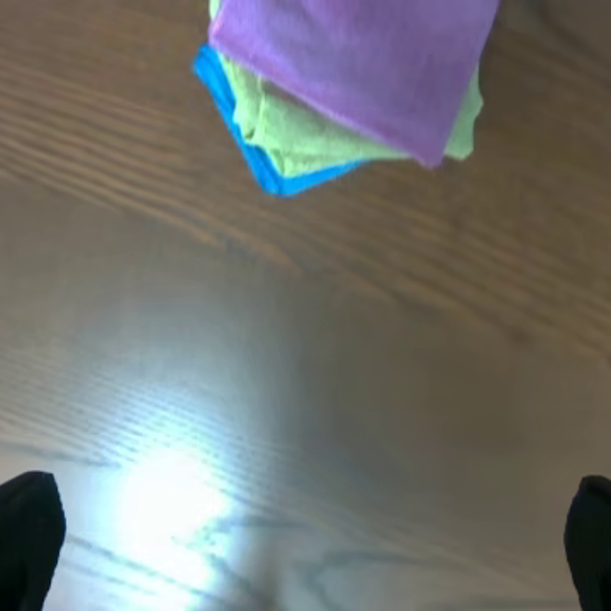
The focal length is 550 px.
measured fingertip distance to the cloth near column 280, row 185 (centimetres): 29.8
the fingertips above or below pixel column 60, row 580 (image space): above
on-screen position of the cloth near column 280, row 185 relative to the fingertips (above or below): above
